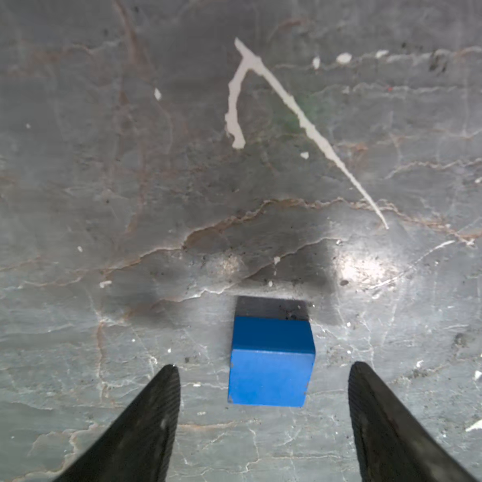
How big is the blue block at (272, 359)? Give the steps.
Real size ≈ 3.1 cm
Opposite edges: (269, 405), (275, 319)
Apparent size = sqrt((275 - 269)^2 + (405 - 319)^2) = 86 px
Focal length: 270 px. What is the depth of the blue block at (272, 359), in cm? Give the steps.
Distance from the camera = focal length * real size / apparent size = 270 * 3.1 / 86 = 9.7 cm
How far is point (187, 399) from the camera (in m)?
0.126
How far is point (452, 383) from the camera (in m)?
0.126
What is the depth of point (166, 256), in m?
0.095
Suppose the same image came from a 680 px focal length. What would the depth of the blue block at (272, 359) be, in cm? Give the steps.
Distance from the camera = focal length * real size / apparent size = 680 * 3.1 / 86 = 24.5 cm
